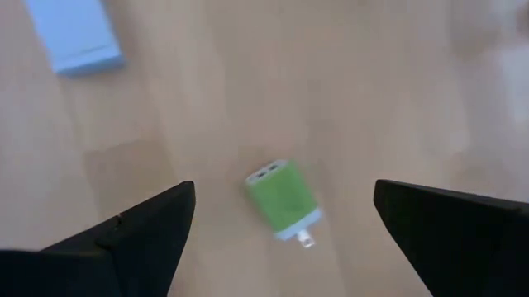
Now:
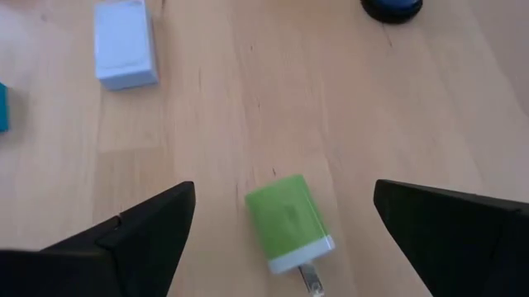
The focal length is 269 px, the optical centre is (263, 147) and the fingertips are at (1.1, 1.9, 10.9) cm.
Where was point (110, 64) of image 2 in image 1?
[66, 54]
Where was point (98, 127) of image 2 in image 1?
[72, 122]
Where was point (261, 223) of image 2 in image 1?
[262, 208]
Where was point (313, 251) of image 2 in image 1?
[307, 221]
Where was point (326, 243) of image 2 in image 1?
[316, 214]
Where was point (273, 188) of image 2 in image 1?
[270, 181]
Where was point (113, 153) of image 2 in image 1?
[99, 149]
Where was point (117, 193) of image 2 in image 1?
[116, 186]
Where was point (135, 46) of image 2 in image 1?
[90, 26]
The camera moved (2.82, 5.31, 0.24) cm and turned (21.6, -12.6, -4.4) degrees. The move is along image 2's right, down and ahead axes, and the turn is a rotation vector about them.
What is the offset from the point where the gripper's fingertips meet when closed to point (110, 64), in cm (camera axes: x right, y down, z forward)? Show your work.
In image 1: (66, 54)
Lens distortion: small
Without the rotation = (66, 54) rotated by (-21.6, 12.6, 4.4) degrees = (156, 153)
Parallax in y = 153 - 64 = 89 px
Pixels from centre = 153 - 147 = 6 px
Depth = (focal length * move down - pixels from centre * move ahead) / parallax = (269 * 5.31 - 6 * 0.24) / 89 = (1428.39 - 1.44) / 89 = 1426.95 / 89 = 16.0 cm
Right of the camera = (x - centre x) * depth / focal length = (110 - 263) * 16.0 / 269 = -9.1 cm
Down from the camera = (y - centre y) * depth / focal length = (64 - 147) * 16.0 / 269 = -4.9 cm
Offset = (right, down, depth) - fingertips = (-9.1, -4.9, 16.0) - (1.1, 1.9, 10.9) = (-10.2, -6.8, 5.1) cm
Between the fingers? no
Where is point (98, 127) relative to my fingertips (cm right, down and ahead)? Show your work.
In image 1: (72, 122)
Lens distortion: small
Without the rotation = (72, 122) rotated by (-21.6, 12.6, 4.4) degrees = (145, 211)
Parallax in y = 211 - 127 = 84 px
Pixels from centre = 211 - 147 = 64 px
Depth = (focal length * move down - pixels from centre * move ahead) / parallax = (269 * 5.31 - 64 * 0.24) / 84 = (1428.39 - 15.36) / 84 = 1413.03 / 84 = 16.8 cm
Right of the camera = (x - centre x) * depth / focal length = (98 - 263) * 16.8 / 269 = -10.3 cm
Down from the camera = (y - centre y) * depth / focal length = (127 - 147) * 16.8 / 269 = -1.2 cm
Offset = (right, down, depth) - fingertips = (-10.3, -1.2, 16.8) - (1.1, 1.9, 10.9) = (-11.4, -3.1, 5.9) cm
Between the fingers? no
